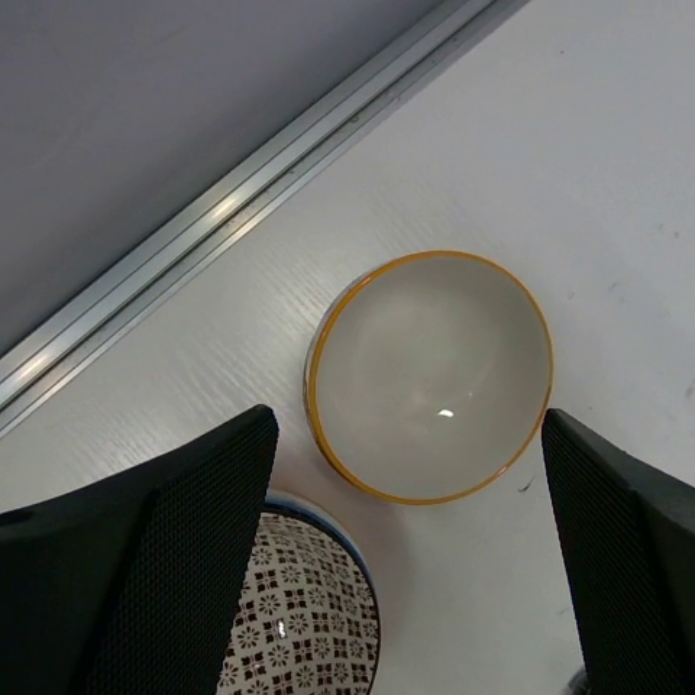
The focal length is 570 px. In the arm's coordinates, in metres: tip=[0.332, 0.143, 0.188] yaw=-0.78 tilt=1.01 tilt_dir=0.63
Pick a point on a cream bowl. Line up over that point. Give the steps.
Cream bowl: at (429, 362)
Going straight down, the gripper lands at: (355, 415)
Error right in the image ≈ 0.038 m
Error up in the image ≈ 0.026 m
Image right, in the arm's axes = (cos(yaw), sin(yaw)) = (cos(-0.78), sin(-0.78)) = (0.711, -0.703)
Image up, in the arm's axes = (-sin(yaw), cos(yaw)) = (0.703, 0.711)
Move = error right · image right + error up · image up = 0.038 · (0.711, -0.703) + 0.026 · (0.703, 0.711) = (0.045, -0.008) m
Target = tip + move = (0.332, 0.143) + (0.045, -0.008) = (0.377, 0.135) m
Length of the move = √(0.045² + (-0.008)²) = 0.046 m
Lined up before the move (within 0.02 m)? 0.046 ≥ 0.02, so no
